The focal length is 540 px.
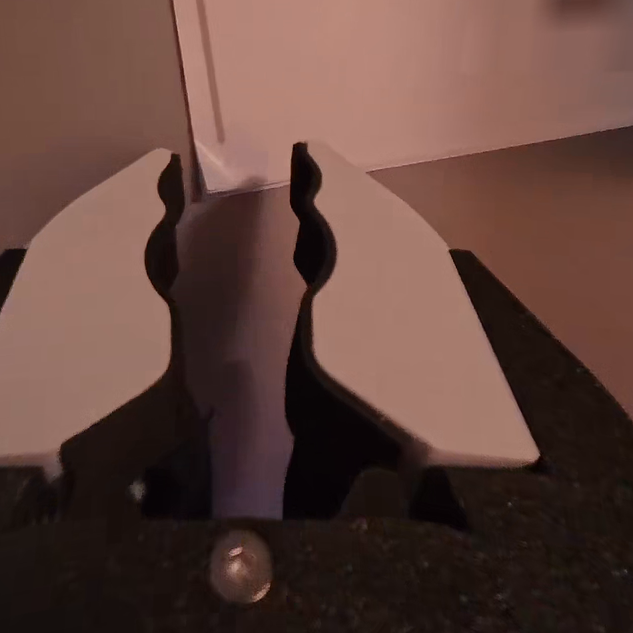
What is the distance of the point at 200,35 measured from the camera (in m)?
0.14

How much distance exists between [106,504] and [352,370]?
3.4cm

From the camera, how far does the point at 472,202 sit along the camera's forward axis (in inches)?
7.14

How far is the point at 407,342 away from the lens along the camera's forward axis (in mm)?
81

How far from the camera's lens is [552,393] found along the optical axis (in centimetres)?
7.8

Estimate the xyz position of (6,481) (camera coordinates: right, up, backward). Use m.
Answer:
(-0.035, -0.018, -0.062)

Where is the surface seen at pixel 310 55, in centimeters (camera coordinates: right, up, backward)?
(-0.1, 7.8, -14.8)

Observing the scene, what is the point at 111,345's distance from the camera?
2.95 inches

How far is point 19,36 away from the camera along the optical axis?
11.9cm

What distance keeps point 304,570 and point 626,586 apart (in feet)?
0.10

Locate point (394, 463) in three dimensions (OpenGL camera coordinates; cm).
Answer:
(0.9, -1.6, -7.1)

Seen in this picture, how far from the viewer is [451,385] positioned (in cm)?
7.7

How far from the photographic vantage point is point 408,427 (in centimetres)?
7.2

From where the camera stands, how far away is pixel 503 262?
0.19 m
